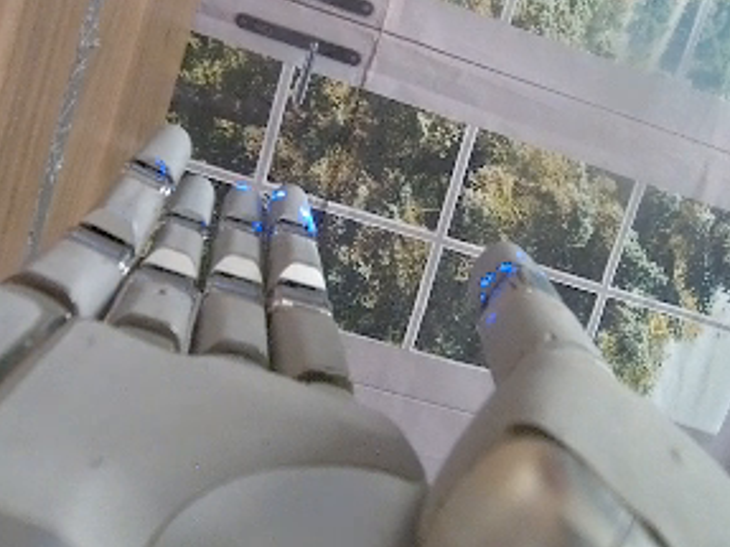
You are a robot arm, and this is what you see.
[request] Depth of the point at [652, 159] from the viewer?
A) 1537 mm
B) 618 mm
C) 975 mm
D) 392 mm
[reply] B)
[request] what is distance of the point at [675, 410] to the camera
A) 190 mm
B) 694 mm
C) 292 mm
D) 450 mm
[reply] B)
[request] Could you estimate how far the point at [133, 8] is from the camera?
A) 332 mm
B) 195 mm
[reply] A)
